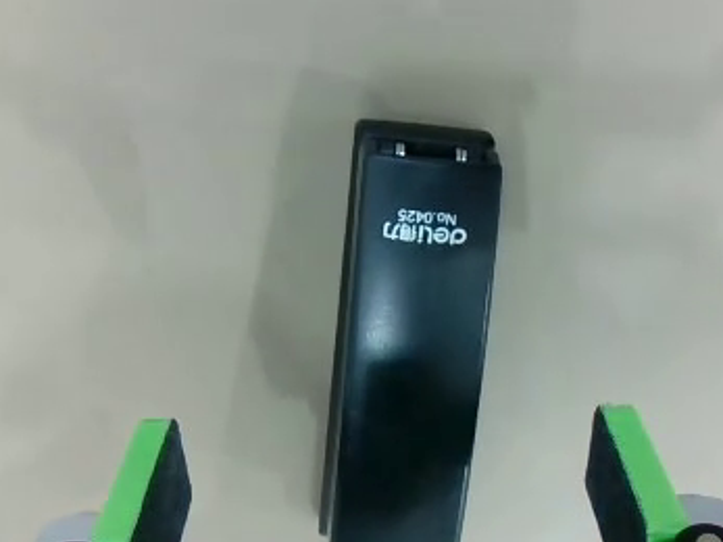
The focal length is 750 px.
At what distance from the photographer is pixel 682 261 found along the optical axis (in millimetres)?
186

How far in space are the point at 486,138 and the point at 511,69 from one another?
0.063 ft

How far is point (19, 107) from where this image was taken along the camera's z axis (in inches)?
6.88

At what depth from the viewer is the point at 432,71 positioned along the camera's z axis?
170 millimetres

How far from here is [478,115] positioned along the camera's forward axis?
17.3 cm

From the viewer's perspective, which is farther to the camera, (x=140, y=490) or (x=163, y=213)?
(x=163, y=213)

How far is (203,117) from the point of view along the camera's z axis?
175 millimetres

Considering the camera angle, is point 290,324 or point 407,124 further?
point 290,324

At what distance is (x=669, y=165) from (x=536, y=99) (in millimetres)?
39

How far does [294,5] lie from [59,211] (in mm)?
80

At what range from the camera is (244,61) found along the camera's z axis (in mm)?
170

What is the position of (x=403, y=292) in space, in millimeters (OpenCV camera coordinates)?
(8, 4, 145)

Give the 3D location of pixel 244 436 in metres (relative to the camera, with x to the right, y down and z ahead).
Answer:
(-0.033, 0.046, 0.207)

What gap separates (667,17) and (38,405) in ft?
0.654

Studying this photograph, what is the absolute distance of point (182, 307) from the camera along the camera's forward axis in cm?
19.3

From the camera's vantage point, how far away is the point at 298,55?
16.9 cm

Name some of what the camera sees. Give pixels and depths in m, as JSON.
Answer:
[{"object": "stapler", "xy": [409, 432], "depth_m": 0.149}]

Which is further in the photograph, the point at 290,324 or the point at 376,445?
the point at 290,324
